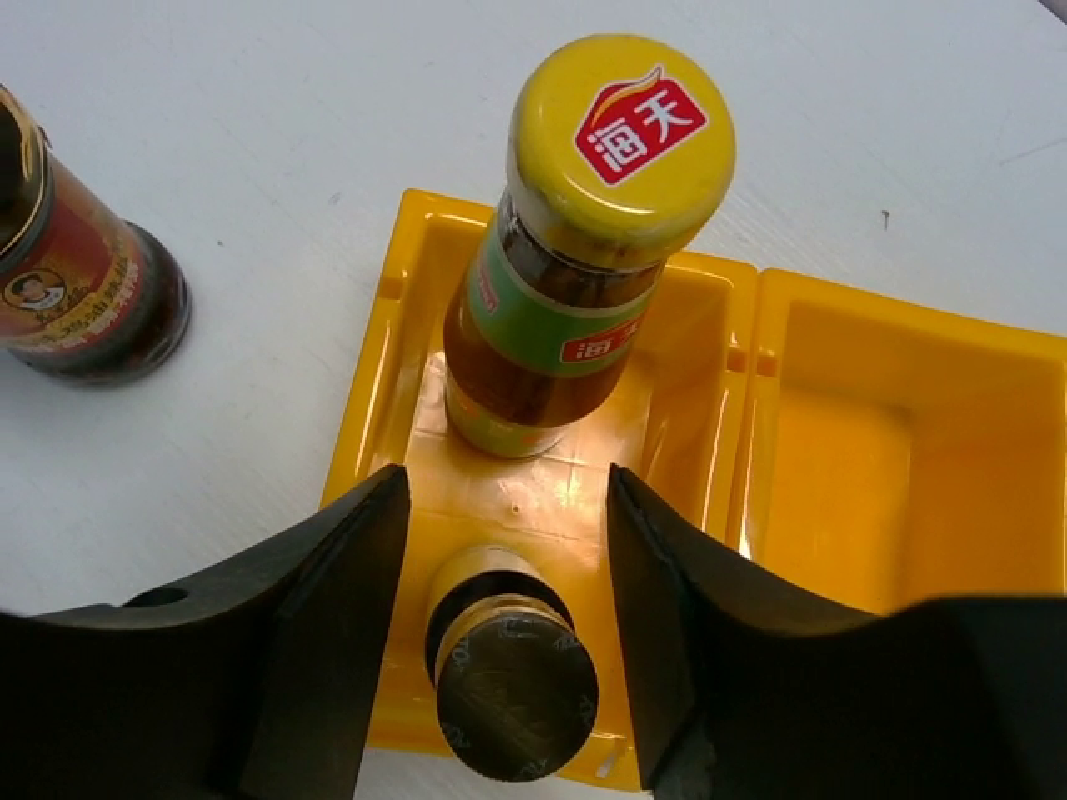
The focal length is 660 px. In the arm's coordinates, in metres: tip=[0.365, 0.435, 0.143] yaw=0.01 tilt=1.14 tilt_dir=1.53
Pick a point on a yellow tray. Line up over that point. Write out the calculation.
Yellow tray: pixel (669, 424)
Spot straight below the gripper: (487, 524)
Offset right in the picture ≈ 0.066 m
Offset up in the picture ≈ 0.035 m
Picture right, in the arm's axes = (cos(yaw), sin(yaw)) = (cos(0.01), sin(0.01)) = (1.000, 0.010)
Picture up, in the arm's axes = (-sin(yaw), cos(yaw)) = (-0.010, 1.000)
Move = offset right × picture right + offset up × picture up = 0.066 × (1.000, 0.010) + 0.035 × (-0.010, 1.000) = (0.066, 0.036) m
New position = tip + move = (0.365, 0.435) + (0.066, 0.036) = (0.431, 0.471) m
Distance to move = √(0.066² + 0.036²) = 0.075 m
Lined up to begin with (within 0.02 m)? 0.075 ≥ 0.02, so no
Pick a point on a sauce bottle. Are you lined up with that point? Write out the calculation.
Sauce bottle: pixel (621, 149)
Spot straight below the gripper: (487, 524)
Offset right in the picture ≈ 0.010 m
Offset up in the picture ≈ 0.036 m
Picture right, in the arm's axes = (cos(yaw), sin(yaw)) = (cos(0.01), sin(0.01)) = (1.000, 0.010)
Picture up, in the arm's axes = (-sin(yaw), cos(yaw)) = (-0.010, 1.000)
Move = offset right × picture right + offset up × picture up = 0.010 × (1.000, 0.010) + 0.036 × (-0.010, 1.000) = (0.010, 0.036) m
New position = tip + move = (0.365, 0.435) + (0.010, 0.036) = (0.375, 0.471) m
Distance to move = √(0.010² + 0.036²) = 0.037 m
Lined up (within 0.02 m)? 0.037 ≥ 0.02, so no
